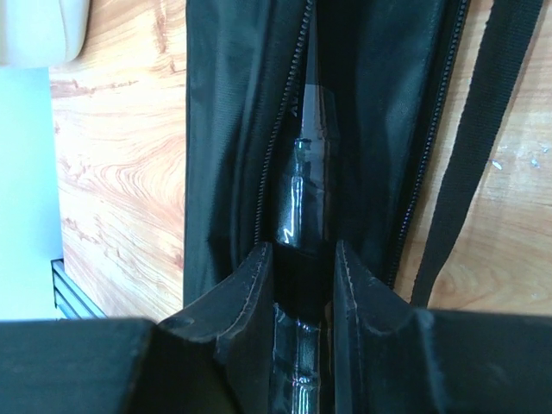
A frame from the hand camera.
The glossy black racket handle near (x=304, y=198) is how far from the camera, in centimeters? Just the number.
12.6
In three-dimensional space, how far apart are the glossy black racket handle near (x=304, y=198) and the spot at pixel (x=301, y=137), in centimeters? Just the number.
2.1
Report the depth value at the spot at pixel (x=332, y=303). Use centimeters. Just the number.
8.9
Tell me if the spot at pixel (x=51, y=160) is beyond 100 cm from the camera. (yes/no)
no
